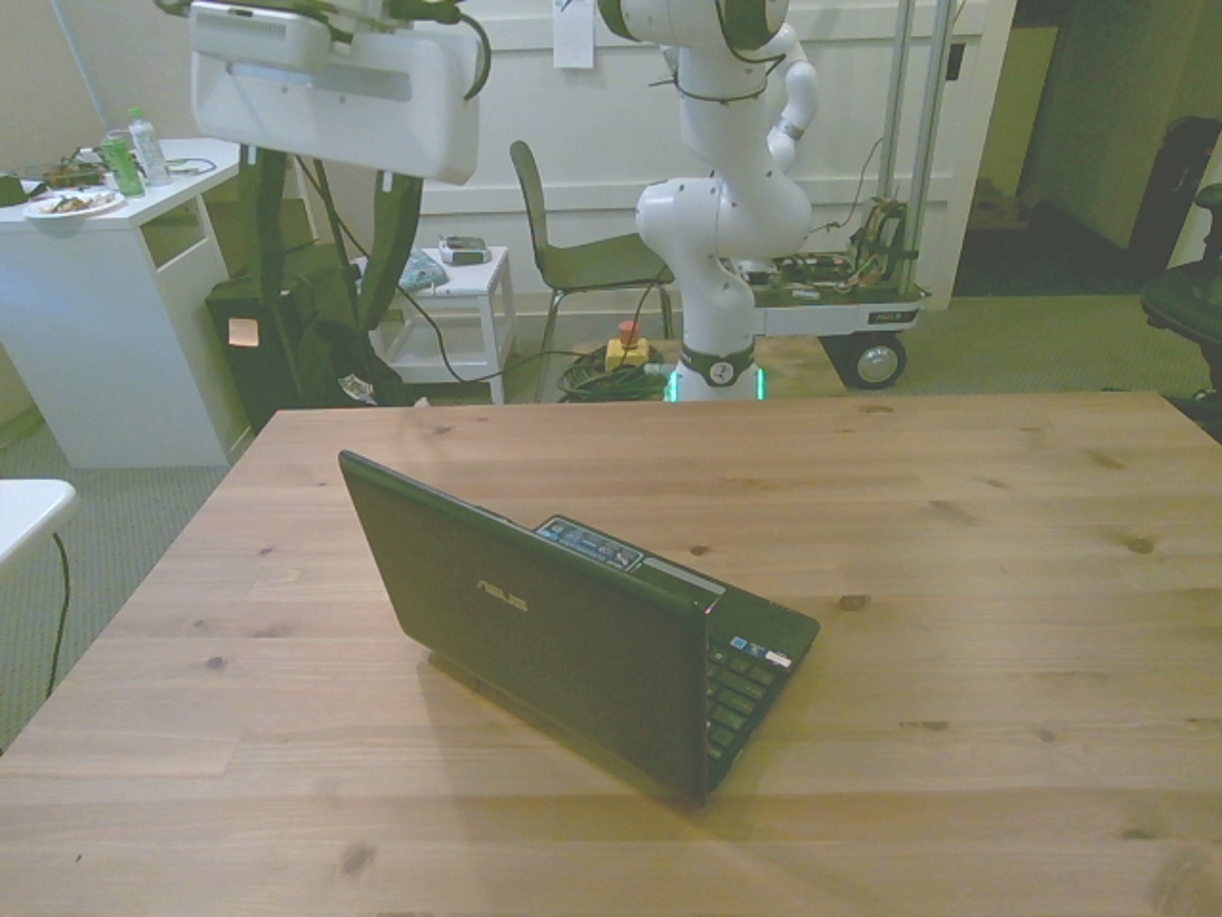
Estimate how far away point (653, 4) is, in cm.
79.0
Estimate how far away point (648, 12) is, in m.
0.800
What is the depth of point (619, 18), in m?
0.825
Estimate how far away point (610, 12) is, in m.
0.825
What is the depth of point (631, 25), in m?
0.830
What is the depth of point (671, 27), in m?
0.804
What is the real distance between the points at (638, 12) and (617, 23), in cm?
3.6
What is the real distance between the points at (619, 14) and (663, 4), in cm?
5.9
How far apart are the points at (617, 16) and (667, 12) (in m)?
0.065
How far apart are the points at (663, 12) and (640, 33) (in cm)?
5.3
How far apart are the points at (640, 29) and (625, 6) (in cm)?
3.0
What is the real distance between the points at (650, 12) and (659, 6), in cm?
1.4
